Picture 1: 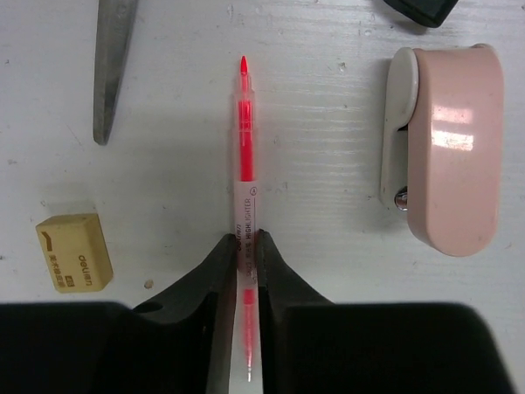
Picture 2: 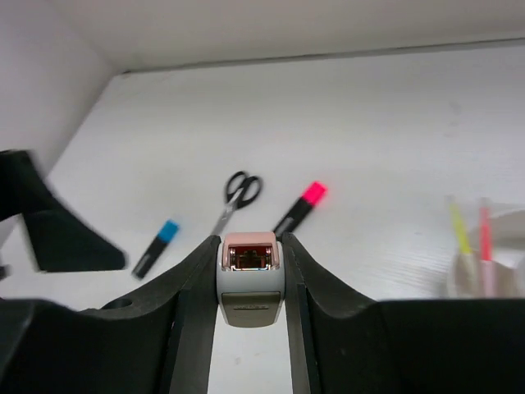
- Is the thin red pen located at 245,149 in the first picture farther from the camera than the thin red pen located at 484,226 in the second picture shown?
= No.
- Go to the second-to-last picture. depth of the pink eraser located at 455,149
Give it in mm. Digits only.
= 100
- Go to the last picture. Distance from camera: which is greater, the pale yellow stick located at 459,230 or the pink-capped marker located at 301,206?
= pink-capped marker
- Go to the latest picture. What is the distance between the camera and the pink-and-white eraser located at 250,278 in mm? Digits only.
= 91
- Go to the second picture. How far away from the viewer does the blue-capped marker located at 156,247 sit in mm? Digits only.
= 527
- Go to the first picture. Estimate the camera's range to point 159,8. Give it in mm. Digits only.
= 123
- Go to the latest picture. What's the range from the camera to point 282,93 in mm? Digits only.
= 612
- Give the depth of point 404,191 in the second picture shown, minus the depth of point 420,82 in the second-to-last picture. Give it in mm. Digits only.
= 330
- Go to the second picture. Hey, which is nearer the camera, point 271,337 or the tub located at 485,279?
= point 271,337
